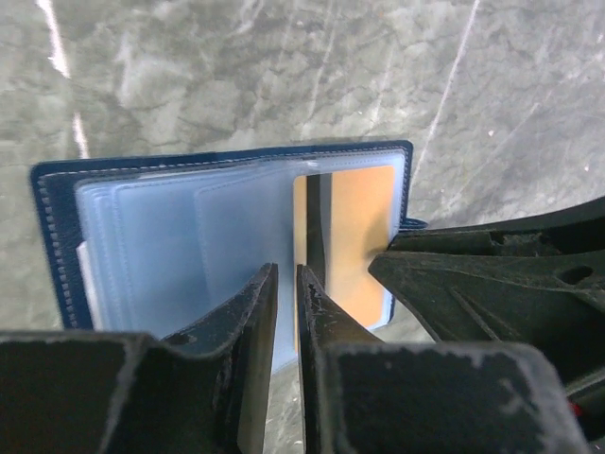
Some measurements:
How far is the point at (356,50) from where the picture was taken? From the lens, the point at (356,50) is about 15.8cm away.
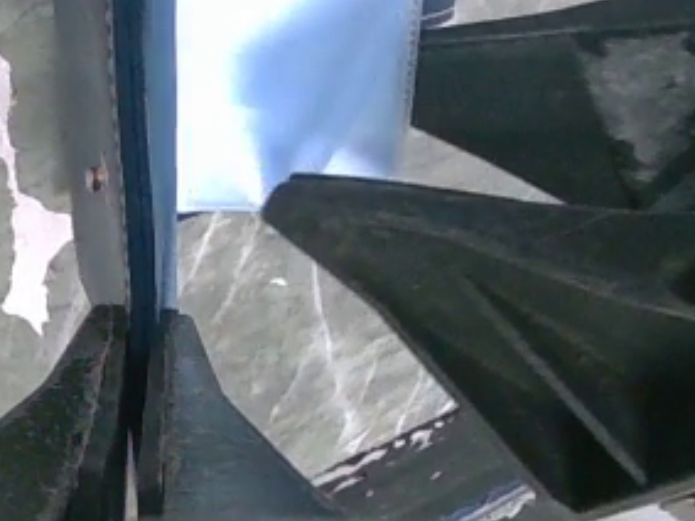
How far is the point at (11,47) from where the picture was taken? From the lens, the point at (11,47) is about 18.6cm away.
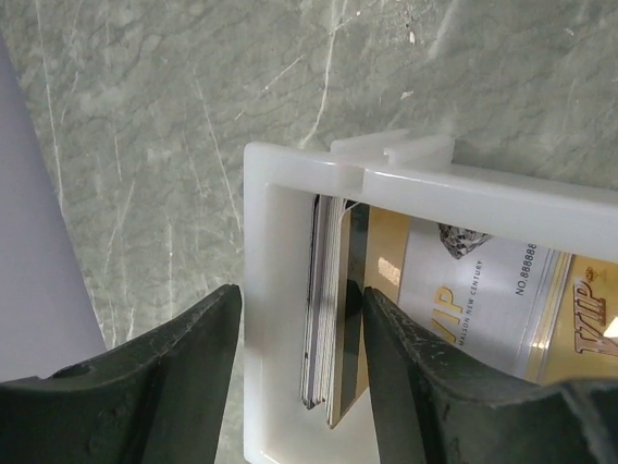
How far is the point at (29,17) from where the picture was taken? From the lens, the point at (29,17) is about 29.9cm away.
